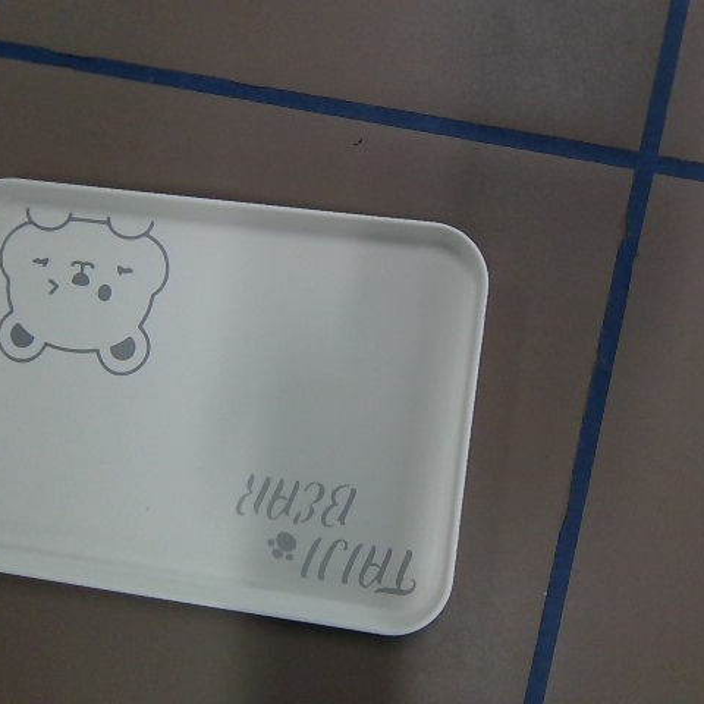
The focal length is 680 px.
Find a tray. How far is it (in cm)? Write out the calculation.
Pixel: (204, 402)
Endpoints: (178, 600), (225, 202)
Size in the image = √((225 - 178)² + (600 - 202)²) = 401 px
True size ≈ 22.4 cm
Distance from the camera = focal length × true size / size in the image = 680 × 22.4 / 401 = 38.0 cm
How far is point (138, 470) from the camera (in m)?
0.386
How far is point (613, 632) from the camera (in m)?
0.363
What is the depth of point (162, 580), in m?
0.380
